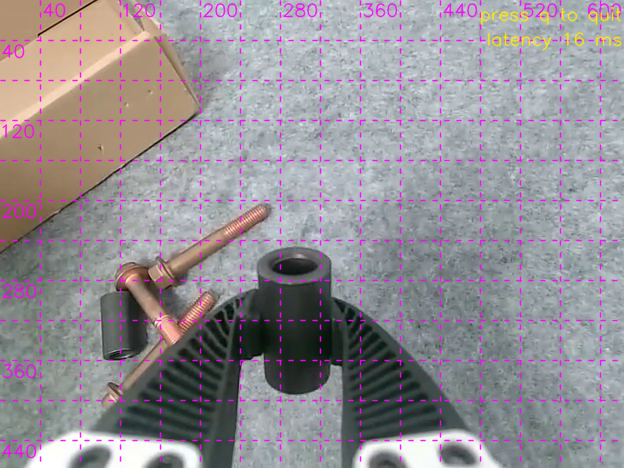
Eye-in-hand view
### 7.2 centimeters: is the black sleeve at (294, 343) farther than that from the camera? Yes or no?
yes

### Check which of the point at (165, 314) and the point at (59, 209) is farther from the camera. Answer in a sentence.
The point at (59, 209) is farther.

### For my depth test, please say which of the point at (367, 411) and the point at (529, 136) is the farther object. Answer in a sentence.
The point at (529, 136) is farther.

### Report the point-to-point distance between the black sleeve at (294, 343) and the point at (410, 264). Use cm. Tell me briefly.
Estimated: 13.1 centimeters.

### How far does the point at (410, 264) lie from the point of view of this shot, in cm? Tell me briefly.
23.9 centimeters, roughly.

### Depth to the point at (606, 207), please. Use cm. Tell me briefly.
23.4 centimeters.

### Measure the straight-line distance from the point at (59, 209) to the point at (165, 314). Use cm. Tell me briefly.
About 12.3 centimeters, straight-line.

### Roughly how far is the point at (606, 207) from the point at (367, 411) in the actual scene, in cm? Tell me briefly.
About 21.0 centimeters apart.

